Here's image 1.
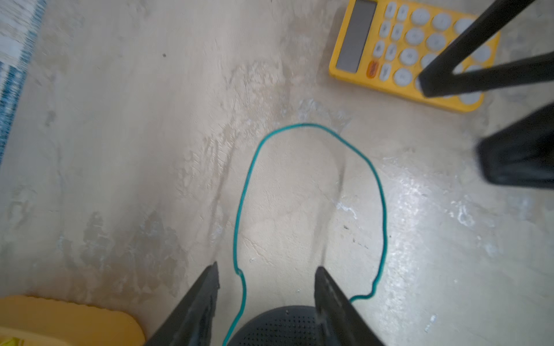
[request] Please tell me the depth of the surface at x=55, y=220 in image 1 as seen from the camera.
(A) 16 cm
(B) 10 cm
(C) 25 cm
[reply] C
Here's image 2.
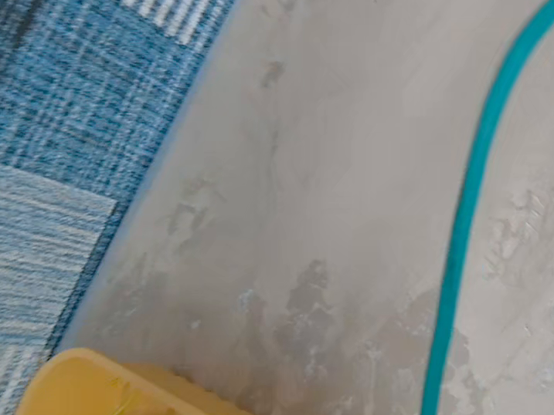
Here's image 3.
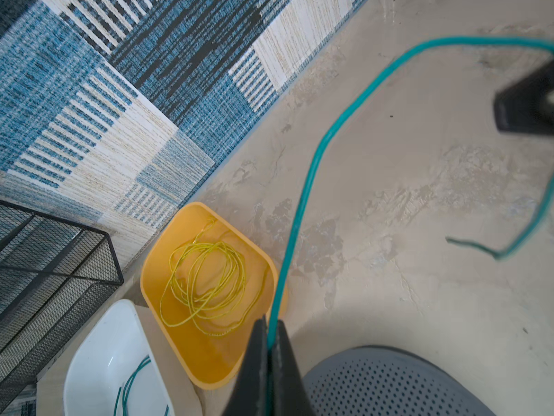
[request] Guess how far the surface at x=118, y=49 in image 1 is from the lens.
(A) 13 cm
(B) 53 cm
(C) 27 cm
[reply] C
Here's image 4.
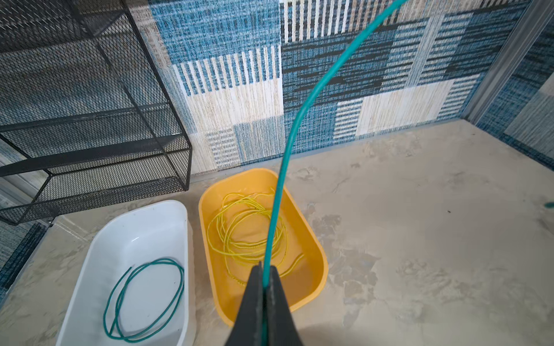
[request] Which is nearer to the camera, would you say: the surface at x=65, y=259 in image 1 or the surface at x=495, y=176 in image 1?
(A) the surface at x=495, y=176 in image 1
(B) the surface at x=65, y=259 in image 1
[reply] A
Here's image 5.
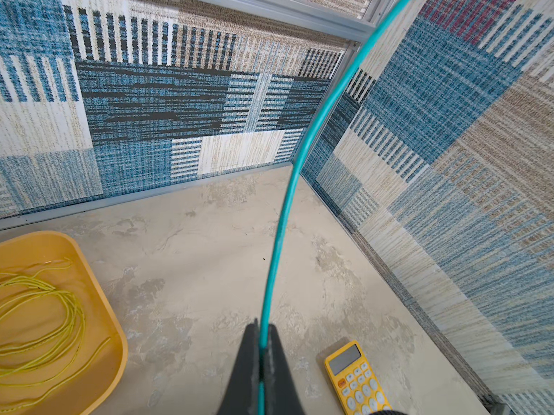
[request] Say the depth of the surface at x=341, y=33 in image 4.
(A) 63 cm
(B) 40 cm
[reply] B
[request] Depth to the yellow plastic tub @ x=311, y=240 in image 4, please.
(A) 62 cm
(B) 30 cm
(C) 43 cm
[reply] B
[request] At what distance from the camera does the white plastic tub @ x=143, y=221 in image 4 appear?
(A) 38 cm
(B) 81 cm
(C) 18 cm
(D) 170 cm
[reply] A
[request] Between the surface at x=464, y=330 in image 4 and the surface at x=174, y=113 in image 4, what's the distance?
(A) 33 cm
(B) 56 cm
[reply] B
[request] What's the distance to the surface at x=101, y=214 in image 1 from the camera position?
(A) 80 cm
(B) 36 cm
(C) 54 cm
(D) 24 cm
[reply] D
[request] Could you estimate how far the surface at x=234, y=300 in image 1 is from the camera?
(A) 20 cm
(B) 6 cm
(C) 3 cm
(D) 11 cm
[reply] A
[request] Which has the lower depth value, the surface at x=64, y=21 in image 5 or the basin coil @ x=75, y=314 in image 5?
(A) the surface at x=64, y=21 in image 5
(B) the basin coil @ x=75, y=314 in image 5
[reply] A
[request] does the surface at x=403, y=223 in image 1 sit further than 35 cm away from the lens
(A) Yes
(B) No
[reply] B
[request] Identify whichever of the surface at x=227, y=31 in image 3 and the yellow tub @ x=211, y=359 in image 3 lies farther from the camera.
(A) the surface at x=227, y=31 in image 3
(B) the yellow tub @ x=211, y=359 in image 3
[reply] A
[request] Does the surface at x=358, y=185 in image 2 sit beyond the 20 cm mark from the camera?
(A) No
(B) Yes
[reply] B
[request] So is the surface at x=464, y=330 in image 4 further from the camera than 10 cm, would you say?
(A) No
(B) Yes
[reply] B
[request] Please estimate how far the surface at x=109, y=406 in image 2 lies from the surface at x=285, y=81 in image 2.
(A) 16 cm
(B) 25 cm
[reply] B
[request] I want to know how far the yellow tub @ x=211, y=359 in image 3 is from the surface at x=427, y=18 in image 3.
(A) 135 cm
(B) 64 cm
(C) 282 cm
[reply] B
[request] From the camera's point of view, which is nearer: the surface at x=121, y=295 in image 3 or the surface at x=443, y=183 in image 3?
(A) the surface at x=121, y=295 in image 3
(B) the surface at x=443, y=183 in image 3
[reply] B
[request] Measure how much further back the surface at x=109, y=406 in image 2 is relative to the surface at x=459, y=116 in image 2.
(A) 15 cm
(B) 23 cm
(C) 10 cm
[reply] C
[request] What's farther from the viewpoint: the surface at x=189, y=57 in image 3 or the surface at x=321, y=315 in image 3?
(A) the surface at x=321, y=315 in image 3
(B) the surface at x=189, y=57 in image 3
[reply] B
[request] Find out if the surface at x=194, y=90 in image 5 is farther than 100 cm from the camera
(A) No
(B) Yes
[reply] A
